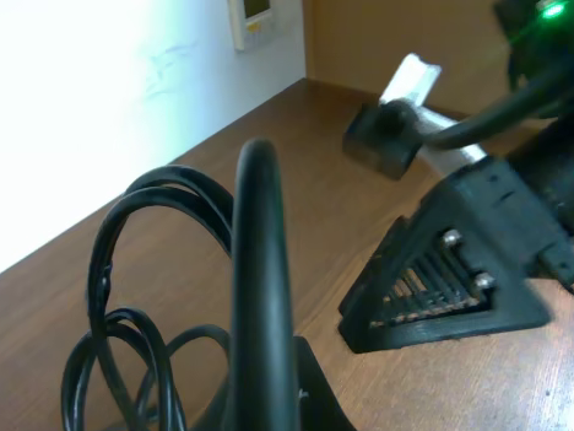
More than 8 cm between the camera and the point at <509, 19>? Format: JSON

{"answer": true}

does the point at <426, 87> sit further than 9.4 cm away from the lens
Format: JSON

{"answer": true}

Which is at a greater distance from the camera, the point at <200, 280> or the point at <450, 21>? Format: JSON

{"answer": "point at <450, 21>"}

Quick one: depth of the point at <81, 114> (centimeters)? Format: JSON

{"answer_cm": 58.9}

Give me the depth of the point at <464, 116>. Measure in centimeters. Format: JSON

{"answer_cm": 81.9}

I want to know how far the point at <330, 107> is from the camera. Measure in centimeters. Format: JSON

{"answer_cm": 88.8}

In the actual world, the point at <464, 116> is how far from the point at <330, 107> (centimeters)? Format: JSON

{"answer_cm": 27.9}

